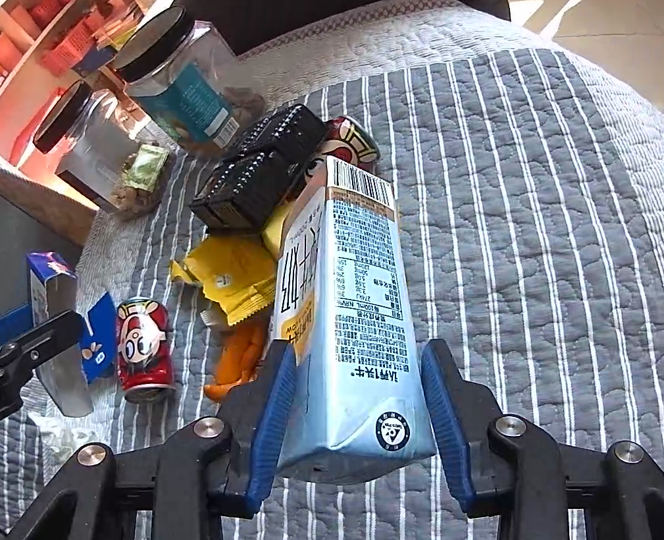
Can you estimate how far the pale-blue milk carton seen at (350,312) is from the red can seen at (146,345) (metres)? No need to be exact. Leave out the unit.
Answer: 0.26
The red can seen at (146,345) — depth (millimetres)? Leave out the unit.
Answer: 313
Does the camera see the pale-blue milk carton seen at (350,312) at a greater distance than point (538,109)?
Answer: No.
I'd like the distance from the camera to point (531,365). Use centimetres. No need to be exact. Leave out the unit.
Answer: 23
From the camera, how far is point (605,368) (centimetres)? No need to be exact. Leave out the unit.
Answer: 21
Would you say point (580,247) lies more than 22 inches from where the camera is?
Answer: No.
